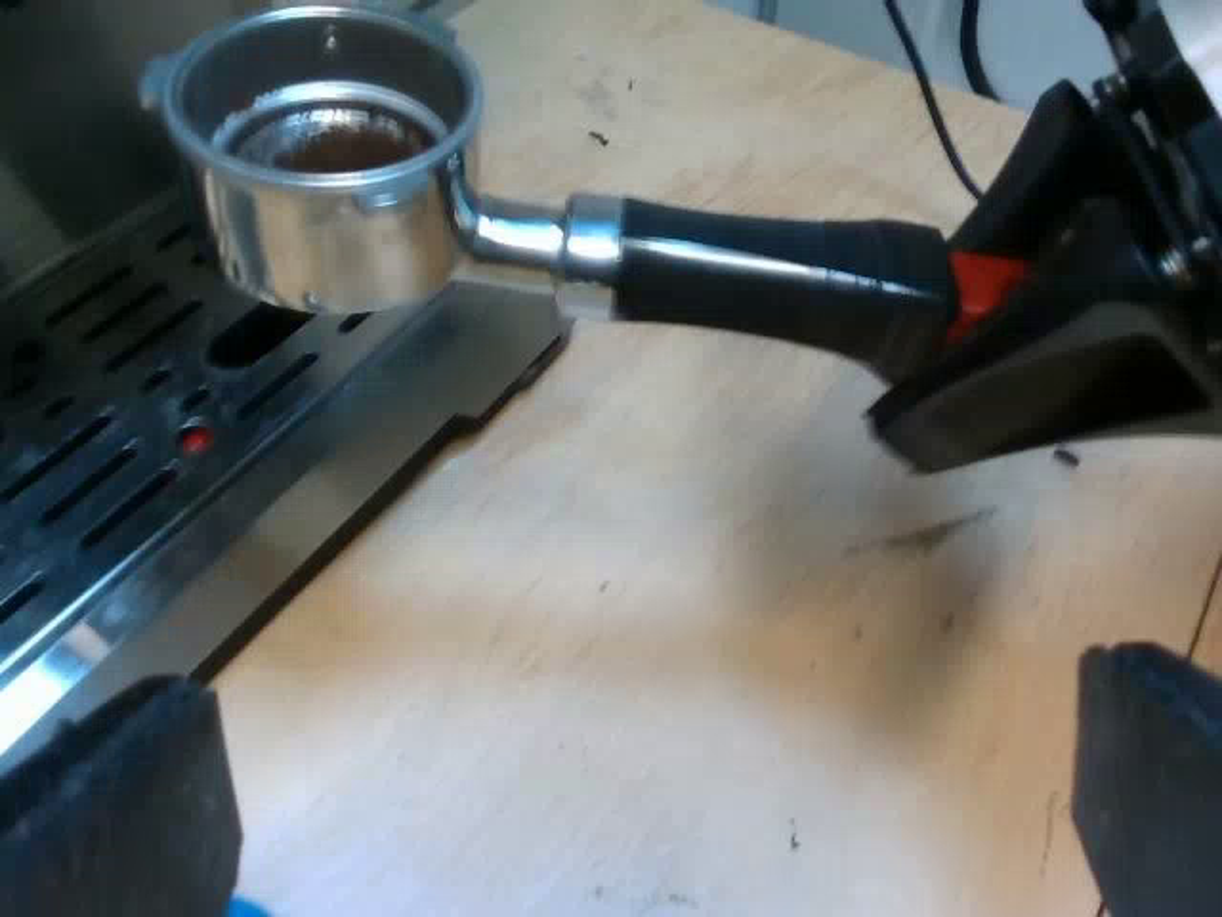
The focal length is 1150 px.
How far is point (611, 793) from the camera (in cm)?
34.0
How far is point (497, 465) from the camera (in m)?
0.422
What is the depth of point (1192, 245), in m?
0.201
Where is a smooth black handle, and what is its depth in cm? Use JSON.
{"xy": [863, 291], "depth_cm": 23.4}
